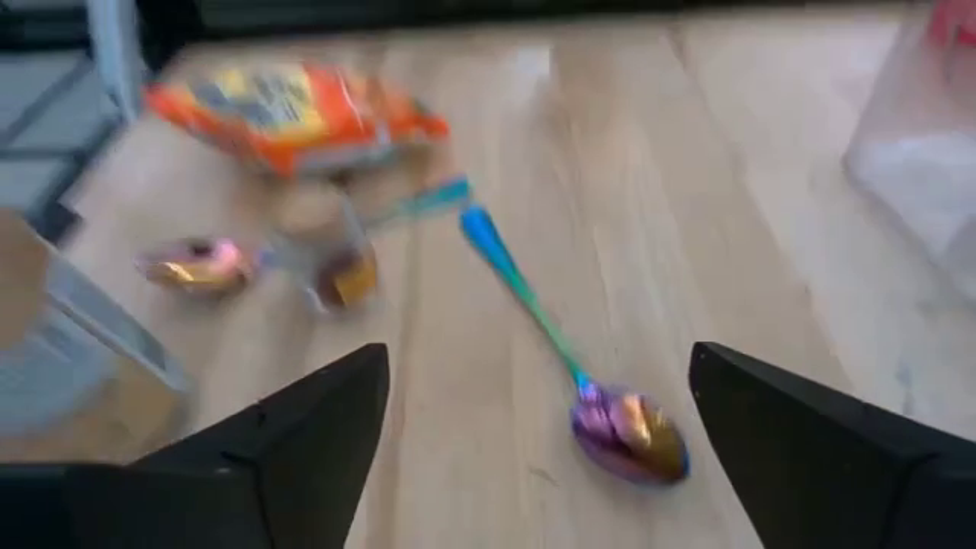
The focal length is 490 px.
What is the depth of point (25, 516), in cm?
3.5
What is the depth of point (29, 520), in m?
0.035
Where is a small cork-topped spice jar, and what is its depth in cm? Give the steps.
Position in the image: (324, 250)
Endpoints: (293, 189), (351, 306)
Apparent size = sqrt((351 - 293)**2 + (306 - 189)**2) = 131 px
Physical size ~ 5.8 cm
Distance = focal length * physical size / apparent size = 490 * 5.8 / 131 = 21.7 cm
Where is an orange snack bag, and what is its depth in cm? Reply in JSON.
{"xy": [307, 119], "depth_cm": 25.9}
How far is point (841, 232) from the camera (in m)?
0.255
